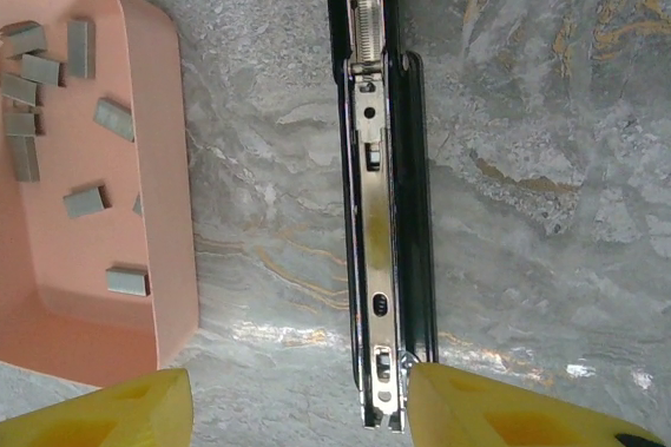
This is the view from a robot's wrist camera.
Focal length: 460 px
Is the stapler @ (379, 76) left or right of the gripper, and by how much? Use a full sentence.

Centering the tool tip on the stapler calls for a sideways translation of 0.028 m to the right.

Distance the end effector must still advance to come level with the stapler? Use a full sentence.

Counting only the direction the gripper points, the stapler is ahead of the jaw tips by 0.094 m.

